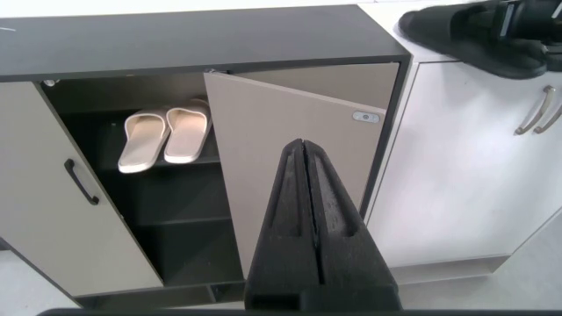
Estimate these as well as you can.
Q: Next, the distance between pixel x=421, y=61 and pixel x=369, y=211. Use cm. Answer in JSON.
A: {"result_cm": 26.9}
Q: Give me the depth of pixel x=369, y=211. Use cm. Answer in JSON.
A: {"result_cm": 49.7}
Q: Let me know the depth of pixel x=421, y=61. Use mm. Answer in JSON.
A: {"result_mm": 314}
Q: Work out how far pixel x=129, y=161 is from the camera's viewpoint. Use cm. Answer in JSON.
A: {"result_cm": 40.7}
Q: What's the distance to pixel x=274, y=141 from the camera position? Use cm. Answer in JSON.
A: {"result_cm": 31.4}
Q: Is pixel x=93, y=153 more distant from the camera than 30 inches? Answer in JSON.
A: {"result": false}
